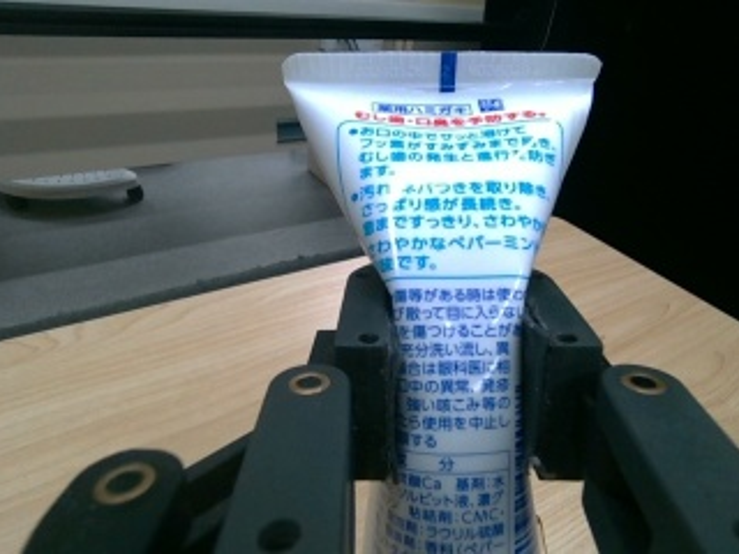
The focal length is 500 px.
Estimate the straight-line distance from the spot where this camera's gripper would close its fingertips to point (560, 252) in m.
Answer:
0.432

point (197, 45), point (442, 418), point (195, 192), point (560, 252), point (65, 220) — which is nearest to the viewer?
point (442, 418)

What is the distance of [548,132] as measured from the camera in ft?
0.307

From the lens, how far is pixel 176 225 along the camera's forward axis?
157.1cm

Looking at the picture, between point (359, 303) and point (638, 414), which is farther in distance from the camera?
point (359, 303)

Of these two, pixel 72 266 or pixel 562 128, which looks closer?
pixel 562 128

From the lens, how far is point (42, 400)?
30.1cm

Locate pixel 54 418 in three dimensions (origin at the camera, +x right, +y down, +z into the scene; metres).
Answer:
(-0.178, 0.080, 0.291)

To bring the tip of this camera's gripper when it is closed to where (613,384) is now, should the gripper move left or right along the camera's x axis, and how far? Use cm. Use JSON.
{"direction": "right", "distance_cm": 2.0}

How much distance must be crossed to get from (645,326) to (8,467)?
44.5 centimetres

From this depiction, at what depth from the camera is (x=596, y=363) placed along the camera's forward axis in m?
0.075

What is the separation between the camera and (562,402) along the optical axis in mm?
77

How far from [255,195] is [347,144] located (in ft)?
5.818

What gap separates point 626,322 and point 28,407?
1.417 ft

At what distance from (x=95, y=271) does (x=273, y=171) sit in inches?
33.15

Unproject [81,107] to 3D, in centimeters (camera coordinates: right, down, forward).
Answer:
(-61.9, -36.7, 110.5)

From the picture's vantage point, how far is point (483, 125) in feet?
0.306

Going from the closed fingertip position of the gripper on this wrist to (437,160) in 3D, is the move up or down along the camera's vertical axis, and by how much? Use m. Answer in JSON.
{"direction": "up", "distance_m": 0.029}

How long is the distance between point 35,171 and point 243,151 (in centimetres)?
46.7

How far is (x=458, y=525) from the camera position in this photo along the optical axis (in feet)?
0.269

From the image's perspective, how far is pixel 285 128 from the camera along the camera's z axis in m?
1.377

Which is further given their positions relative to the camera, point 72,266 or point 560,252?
point 72,266

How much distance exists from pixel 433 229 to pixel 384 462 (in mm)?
40

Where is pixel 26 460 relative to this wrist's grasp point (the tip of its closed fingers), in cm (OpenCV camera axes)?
(-19.4, 8.8, 15.5)

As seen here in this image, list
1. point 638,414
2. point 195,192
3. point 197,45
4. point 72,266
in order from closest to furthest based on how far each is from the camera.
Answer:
point 638,414 < point 197,45 < point 72,266 < point 195,192

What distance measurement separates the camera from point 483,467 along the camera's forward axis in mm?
83

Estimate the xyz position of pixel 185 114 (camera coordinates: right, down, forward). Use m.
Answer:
(-0.440, -0.392, 1.223)
